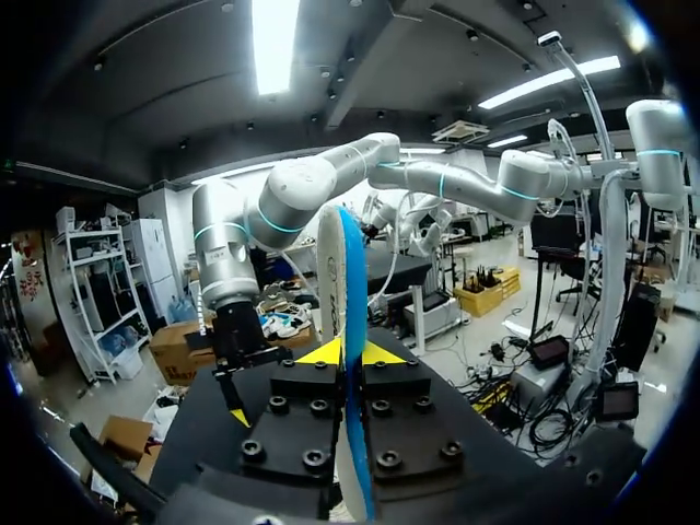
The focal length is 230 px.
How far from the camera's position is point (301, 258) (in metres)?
4.597

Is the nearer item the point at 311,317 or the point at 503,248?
the point at 311,317

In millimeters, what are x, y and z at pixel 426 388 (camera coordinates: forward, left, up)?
(73, -27, -49)

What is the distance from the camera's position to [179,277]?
353.4cm

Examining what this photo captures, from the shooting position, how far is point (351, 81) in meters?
2.445

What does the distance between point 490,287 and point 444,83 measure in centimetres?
360.2

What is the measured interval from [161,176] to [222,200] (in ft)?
16.115

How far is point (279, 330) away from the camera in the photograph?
4.253ft

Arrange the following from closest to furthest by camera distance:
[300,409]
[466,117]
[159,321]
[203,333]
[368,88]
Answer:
[300,409] → [203,333] → [159,321] → [368,88] → [466,117]

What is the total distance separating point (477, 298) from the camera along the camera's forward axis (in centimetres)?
201.0

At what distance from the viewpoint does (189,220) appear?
4087mm

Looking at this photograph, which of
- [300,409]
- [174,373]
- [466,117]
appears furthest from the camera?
[466,117]

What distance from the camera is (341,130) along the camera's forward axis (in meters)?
4.284

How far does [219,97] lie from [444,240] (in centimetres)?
366.8

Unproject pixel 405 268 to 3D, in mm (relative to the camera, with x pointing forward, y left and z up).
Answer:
(1508, -351, -77)

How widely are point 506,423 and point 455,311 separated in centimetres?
122.9

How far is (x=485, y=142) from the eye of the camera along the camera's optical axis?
5.098 meters

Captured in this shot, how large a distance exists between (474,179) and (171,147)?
4988 mm

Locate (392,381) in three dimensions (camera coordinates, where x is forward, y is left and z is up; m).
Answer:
(0.074, -0.014, -0.045)

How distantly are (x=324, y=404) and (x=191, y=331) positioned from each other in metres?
1.576

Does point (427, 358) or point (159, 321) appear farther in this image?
point (159, 321)

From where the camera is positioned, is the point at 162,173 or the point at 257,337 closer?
the point at 257,337

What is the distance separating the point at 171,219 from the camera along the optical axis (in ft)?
11.516
